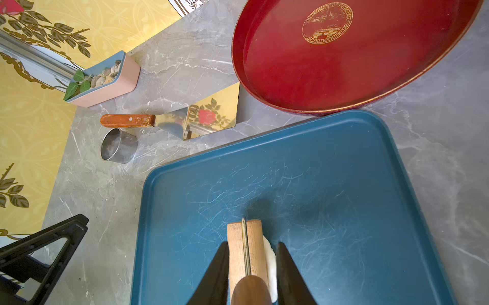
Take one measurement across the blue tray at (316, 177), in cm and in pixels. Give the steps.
True span ≈ 37.9 cm
Edges: (140, 207), (419, 207)
Span in the image = 419 - 140 = 279 px
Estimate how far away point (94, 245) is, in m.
0.335
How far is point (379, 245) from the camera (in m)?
0.168
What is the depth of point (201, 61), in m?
0.360
